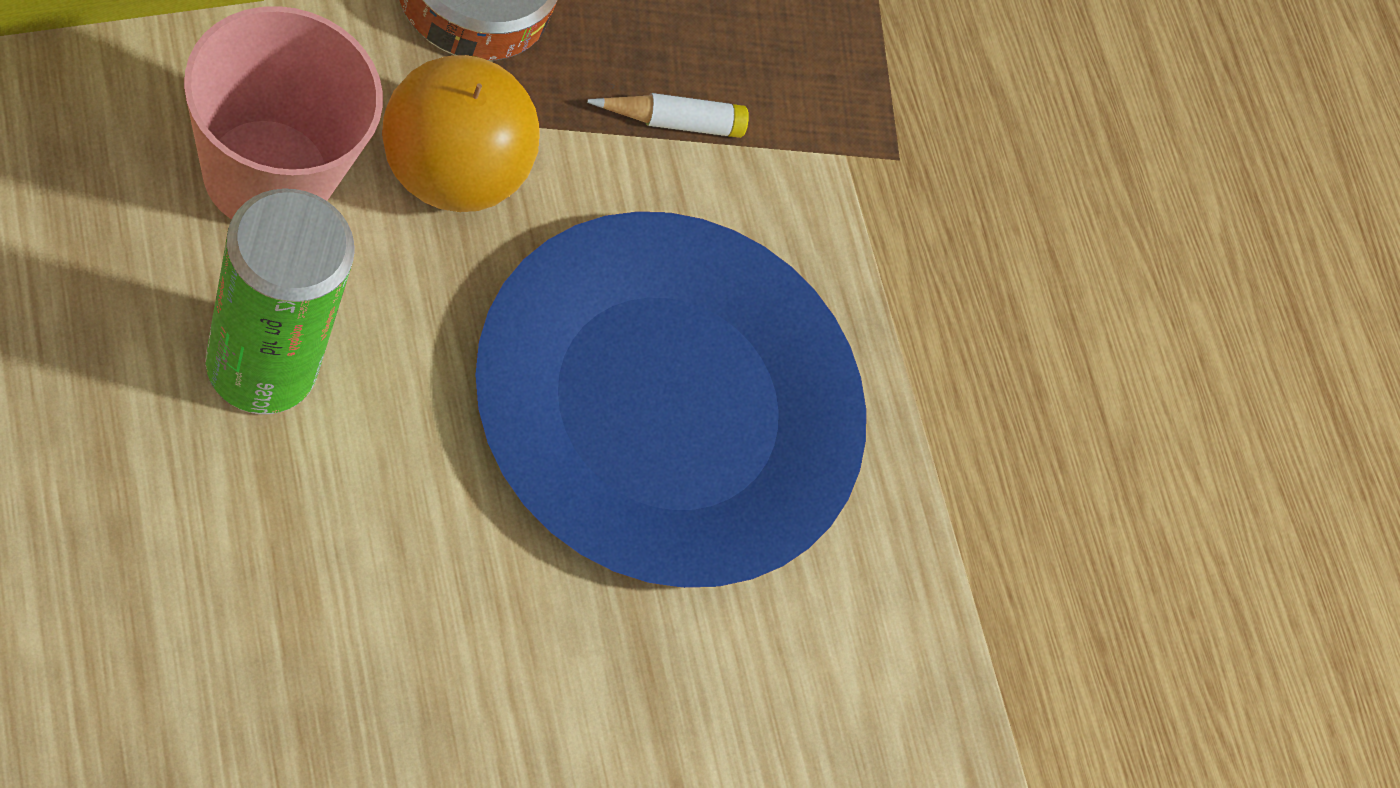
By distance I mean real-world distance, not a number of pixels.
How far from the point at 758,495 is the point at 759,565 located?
1.63 inches

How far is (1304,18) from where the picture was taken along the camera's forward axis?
2.534 meters

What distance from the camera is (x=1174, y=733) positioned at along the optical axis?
6.742 ft

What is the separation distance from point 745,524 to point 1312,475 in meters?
1.468

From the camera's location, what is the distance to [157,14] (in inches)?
38.42

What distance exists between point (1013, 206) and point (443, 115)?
1.435 m

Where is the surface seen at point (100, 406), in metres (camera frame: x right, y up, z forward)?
(-0.279, -0.006, 0.888)

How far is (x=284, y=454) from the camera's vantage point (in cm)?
90.6

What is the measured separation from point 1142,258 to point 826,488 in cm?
142.0

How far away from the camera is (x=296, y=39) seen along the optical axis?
0.920 metres

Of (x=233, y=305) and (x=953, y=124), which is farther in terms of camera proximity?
(x=953, y=124)

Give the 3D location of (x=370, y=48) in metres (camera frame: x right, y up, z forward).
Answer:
(-0.174, 0.182, 1.006)

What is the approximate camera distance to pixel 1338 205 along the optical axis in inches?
95.39

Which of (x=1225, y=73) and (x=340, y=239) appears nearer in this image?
(x=340, y=239)

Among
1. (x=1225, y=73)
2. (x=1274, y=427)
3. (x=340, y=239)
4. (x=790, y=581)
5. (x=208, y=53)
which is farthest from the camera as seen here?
(x=1225, y=73)

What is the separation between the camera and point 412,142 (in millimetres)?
928

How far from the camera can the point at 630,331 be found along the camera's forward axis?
0.983 m
